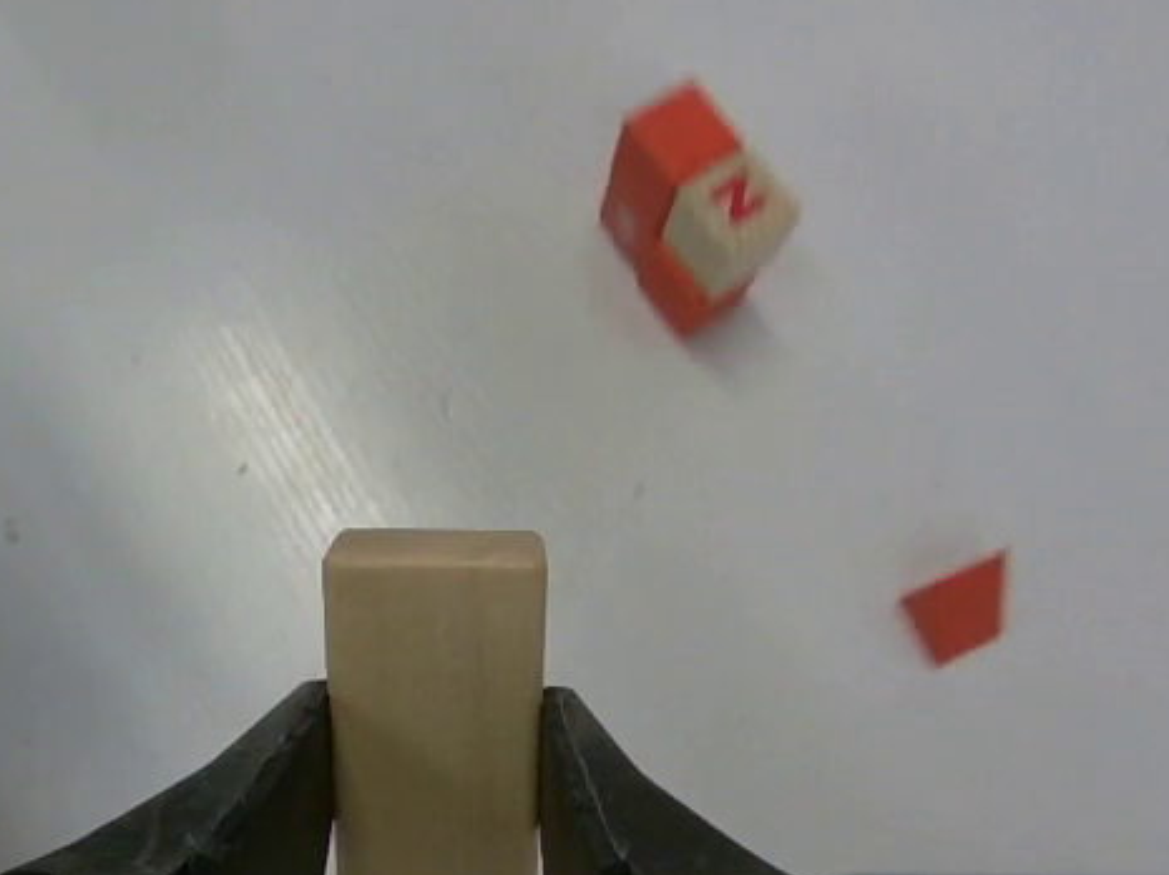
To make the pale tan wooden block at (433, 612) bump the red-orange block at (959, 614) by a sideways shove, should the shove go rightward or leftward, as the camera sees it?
Rightward.
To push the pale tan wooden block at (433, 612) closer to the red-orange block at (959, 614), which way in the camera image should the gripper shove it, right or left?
Right.
